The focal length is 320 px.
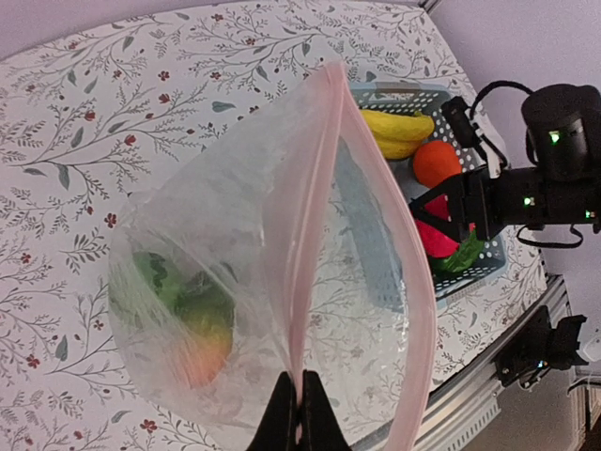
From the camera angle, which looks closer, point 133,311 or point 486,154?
point 486,154

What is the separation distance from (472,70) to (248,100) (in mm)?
549

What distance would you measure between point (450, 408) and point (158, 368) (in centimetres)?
43.3

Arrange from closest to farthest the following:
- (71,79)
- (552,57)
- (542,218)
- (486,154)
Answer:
(542,218) < (486,154) < (71,79) < (552,57)

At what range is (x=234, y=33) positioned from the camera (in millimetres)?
438

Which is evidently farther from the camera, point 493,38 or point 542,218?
point 493,38

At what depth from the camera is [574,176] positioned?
183 millimetres

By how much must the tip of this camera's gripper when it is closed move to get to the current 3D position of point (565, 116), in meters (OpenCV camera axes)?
(0.190, -0.126, 0.069)

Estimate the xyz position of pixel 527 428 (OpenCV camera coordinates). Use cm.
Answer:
(47.9, 43.3, 45.0)

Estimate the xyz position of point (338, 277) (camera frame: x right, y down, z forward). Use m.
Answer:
(0.054, 0.074, 0.413)

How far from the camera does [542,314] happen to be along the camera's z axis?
49.9 cm

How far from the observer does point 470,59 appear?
611mm

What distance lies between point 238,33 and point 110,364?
497 mm

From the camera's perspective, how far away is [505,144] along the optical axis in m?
0.600

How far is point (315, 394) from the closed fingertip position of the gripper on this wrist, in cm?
1.9

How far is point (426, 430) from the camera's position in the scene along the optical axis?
391 mm

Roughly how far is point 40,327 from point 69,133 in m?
0.247

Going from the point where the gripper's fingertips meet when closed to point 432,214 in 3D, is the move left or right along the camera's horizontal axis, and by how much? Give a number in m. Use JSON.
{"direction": "right", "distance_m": 0.145}

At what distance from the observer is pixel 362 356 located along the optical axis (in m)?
0.402

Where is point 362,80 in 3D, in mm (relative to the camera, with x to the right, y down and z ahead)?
(108, -234, 489)

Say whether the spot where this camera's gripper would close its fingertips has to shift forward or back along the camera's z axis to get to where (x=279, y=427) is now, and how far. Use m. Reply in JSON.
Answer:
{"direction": "back", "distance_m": 0.030}

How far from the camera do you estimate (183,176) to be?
1.224ft

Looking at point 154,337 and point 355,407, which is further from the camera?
point 355,407

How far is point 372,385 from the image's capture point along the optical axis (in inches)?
15.66

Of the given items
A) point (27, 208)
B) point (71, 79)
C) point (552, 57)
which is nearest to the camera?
point (27, 208)

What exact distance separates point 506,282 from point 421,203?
0.329m

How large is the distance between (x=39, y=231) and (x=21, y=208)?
0.045 metres
